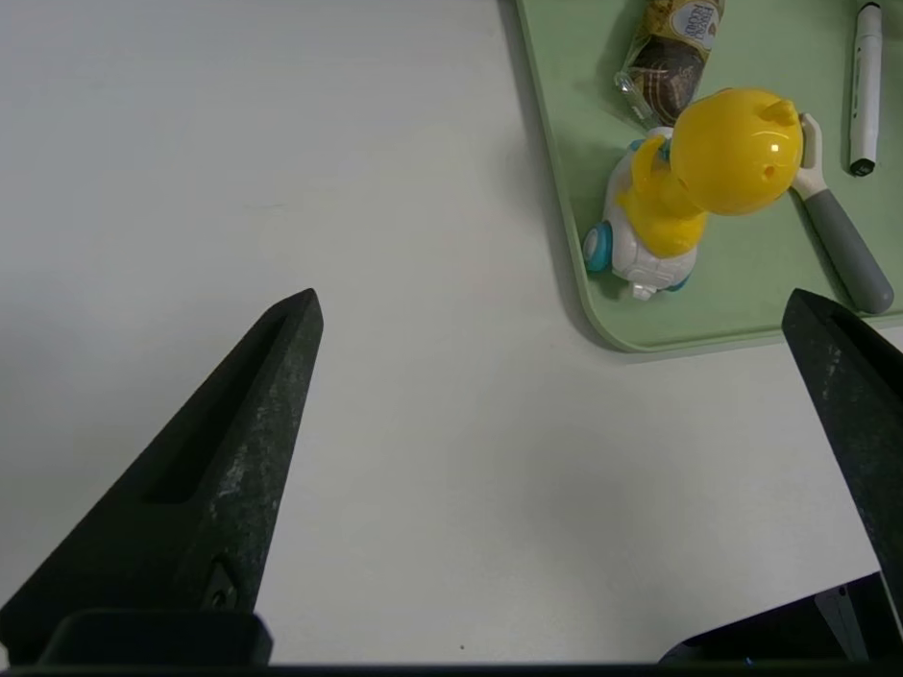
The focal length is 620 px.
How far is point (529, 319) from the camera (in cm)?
32.0
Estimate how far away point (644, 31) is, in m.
0.372
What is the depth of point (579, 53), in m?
0.374
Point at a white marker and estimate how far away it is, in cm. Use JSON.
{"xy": [868, 39], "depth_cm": 45.8}
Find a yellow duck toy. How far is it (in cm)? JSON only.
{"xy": [715, 164], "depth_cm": 25.2}
